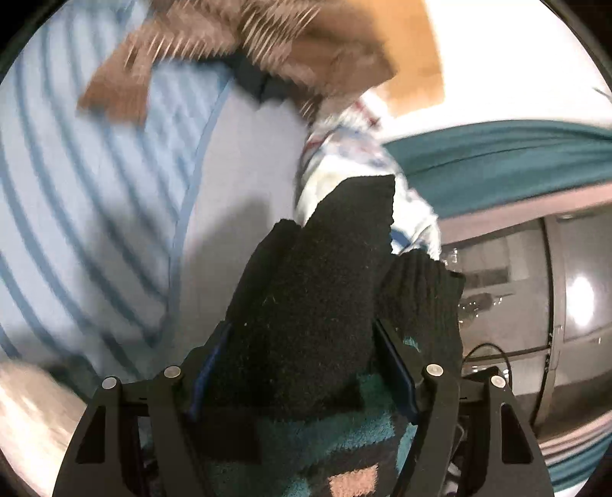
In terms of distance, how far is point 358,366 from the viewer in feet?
0.302

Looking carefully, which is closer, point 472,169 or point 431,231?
point 431,231

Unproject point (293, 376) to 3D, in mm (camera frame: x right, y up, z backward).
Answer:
(-3, -45, -83)

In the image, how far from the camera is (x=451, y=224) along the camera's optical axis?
0.763 metres

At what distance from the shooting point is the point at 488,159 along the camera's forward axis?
0.630m

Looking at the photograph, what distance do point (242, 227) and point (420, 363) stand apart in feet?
0.974

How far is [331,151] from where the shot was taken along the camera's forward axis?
43.8 cm

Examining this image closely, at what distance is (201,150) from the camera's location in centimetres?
27.2

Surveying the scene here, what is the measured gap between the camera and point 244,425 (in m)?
0.070

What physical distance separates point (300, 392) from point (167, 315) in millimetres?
196

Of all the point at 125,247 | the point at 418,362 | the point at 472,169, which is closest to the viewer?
the point at 418,362

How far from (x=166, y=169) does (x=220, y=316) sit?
193 millimetres

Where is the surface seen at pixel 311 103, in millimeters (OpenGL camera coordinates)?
(20, 364, -454)

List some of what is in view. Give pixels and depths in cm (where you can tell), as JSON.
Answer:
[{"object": "plain pale-blue sheet", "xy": [248, 160], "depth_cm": 35.2}, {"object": "brown striped garment", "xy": [244, 42]}, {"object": "teal curtain", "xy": [497, 160]}]

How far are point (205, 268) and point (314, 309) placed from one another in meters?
0.208

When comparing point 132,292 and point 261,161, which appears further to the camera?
point 261,161

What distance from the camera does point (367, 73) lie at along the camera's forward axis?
14.80 inches

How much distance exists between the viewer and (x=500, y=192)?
23.64 inches
